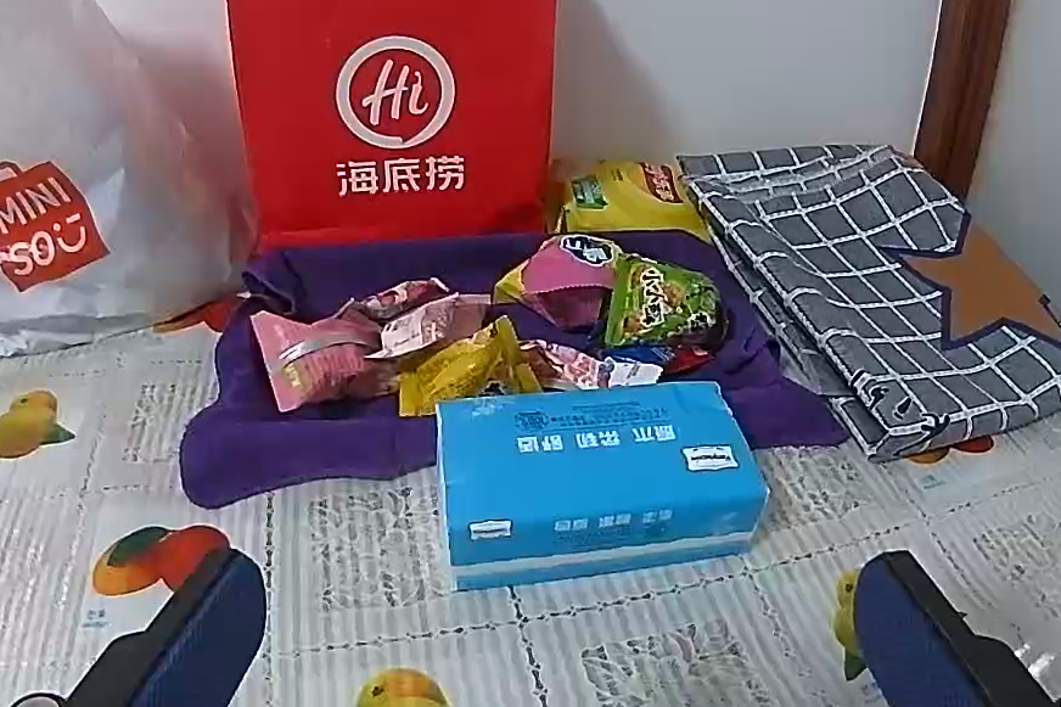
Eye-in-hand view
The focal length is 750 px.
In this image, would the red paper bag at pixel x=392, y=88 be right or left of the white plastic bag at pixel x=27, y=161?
right
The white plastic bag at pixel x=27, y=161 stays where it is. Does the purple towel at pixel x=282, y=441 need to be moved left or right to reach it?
left
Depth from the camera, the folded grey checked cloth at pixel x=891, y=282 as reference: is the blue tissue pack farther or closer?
closer
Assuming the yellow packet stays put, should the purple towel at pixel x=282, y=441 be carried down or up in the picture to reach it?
up
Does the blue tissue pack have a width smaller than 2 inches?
nope
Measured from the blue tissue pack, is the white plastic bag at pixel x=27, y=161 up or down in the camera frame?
up
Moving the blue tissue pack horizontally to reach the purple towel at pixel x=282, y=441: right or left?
left
